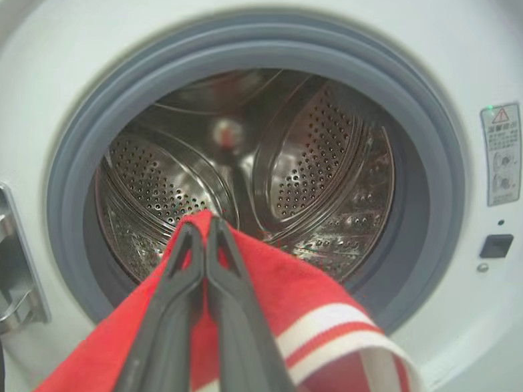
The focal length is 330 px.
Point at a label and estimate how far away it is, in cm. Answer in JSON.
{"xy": [499, 117], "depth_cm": 22.3}
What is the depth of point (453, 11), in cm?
19.3
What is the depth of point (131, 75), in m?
0.211
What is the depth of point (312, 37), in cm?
20.0
